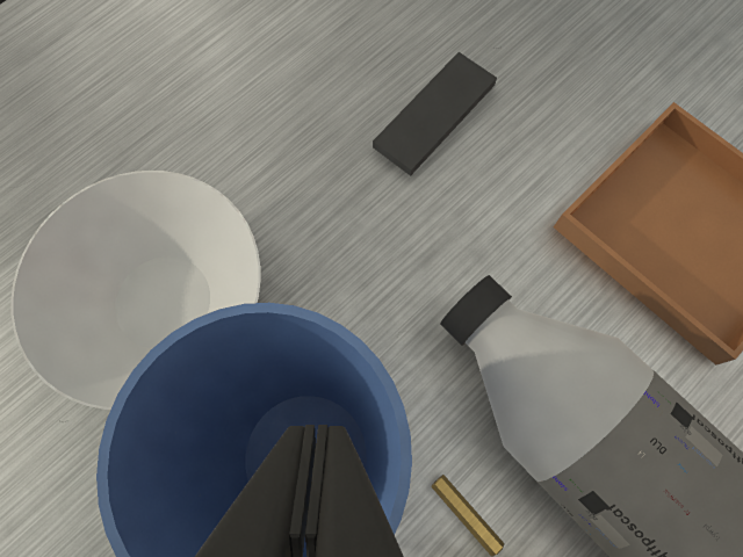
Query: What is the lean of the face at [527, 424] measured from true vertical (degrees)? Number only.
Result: 35
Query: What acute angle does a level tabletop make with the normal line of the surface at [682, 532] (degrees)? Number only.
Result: 66
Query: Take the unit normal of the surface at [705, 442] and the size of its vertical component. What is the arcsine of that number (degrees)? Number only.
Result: 59
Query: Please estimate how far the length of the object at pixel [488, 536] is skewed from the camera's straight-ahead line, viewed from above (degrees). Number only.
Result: 37
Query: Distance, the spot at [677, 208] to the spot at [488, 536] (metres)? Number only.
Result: 0.184
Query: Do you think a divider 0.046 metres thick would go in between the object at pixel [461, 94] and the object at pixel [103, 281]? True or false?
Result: true
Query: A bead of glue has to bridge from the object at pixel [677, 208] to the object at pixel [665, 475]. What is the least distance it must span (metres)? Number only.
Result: 0.040
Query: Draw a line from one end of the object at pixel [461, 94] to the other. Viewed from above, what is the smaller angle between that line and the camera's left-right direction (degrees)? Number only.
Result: 49
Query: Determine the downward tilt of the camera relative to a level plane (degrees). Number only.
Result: 73
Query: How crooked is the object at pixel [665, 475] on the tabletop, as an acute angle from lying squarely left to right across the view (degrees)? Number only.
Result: 47
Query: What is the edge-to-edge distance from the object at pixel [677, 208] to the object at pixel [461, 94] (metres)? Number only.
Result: 0.073
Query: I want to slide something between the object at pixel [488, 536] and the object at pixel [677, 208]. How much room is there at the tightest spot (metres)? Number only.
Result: 0.126
